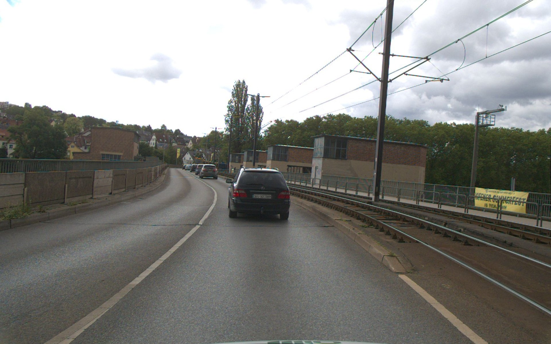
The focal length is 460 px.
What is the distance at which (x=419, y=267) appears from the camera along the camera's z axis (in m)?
7.35

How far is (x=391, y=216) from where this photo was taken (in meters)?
15.2

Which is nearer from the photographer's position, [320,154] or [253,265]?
[253,265]

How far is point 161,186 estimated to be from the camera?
2673cm

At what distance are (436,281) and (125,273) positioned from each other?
4.30 m

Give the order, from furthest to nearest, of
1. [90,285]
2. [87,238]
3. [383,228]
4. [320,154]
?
[320,154] → [383,228] → [87,238] → [90,285]

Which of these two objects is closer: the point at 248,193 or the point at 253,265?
the point at 253,265

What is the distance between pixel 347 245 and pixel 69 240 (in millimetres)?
5408

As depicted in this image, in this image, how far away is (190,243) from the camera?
8.98m

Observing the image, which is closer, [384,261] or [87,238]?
[384,261]

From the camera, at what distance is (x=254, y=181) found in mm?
12490

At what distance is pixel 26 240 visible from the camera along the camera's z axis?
8669mm

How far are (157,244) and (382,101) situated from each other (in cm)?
1496

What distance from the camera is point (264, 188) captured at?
1250 centimetres

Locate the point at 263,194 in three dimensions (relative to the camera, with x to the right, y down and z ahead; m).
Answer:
(-0.43, 0.65, 12.47)

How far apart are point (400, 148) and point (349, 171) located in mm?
6886

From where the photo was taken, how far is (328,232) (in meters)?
11.1

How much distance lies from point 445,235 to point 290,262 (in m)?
5.68

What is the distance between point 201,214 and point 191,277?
735 centimetres

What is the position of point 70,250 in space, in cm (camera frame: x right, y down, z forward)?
(-365, 134, 805)

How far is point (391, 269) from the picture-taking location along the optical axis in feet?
24.0

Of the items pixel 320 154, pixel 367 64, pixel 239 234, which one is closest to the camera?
pixel 239 234

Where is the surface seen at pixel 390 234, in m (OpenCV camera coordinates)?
(2.70, 1.52, 11.37)
